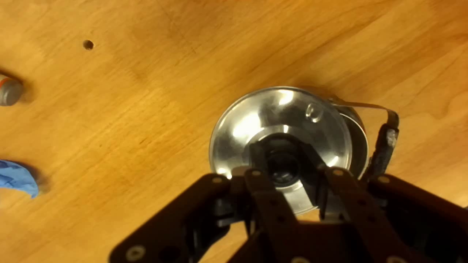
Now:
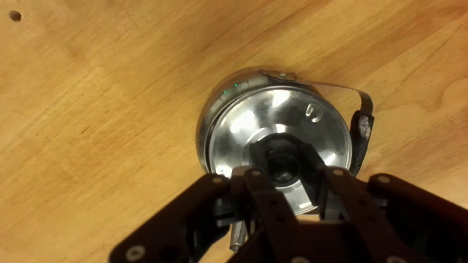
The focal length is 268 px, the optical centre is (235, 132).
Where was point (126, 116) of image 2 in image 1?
[180, 128]
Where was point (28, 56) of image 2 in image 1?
[97, 78]
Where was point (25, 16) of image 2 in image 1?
[96, 45]
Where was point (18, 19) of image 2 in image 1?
[90, 47]
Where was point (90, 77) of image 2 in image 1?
[151, 96]
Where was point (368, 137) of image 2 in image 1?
[393, 146]
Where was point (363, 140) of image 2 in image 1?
[390, 148]
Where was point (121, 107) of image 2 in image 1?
[176, 121]
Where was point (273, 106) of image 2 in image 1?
moved
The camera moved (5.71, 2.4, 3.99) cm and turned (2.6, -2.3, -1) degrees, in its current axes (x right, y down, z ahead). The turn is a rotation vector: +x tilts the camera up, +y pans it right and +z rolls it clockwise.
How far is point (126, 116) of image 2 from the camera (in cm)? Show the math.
In image 1: (180, 128)
Lens distortion: small
With the camera's turn undone = (180, 128) rotated by (-2.6, 2.3, 1) degrees = (191, 139)
Parallax in x = 191 - 126 = 65 px
Pixels from centre = 191 - 235 = -44 px
Depth = (focal length * move right - pixels from centre * move ahead) / parallax = (268 * 5.71 - (-44) * 3.99) / 65 = (1530.28 - (-175.56)) / 65 = 1705.84 / 65 = 26.2 cm
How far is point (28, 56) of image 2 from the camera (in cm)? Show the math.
In image 1: (97, 78)
Lens distortion: small
With the camera's turn undone = (97, 78) rotated by (-2.6, 2.3, 1) degrees = (112, 89)
Parallax in x = 112 - 28 = 84 px
Pixels from centre = 112 - 235 = -123 px
Depth = (focal length * move right - pixels from centre * move ahead) / parallax = (268 * 5.71 - (-123) * 3.99) / 84 = (1530.28 - (-490.77)) / 84 = 2021.05 / 84 = 24.1 cm
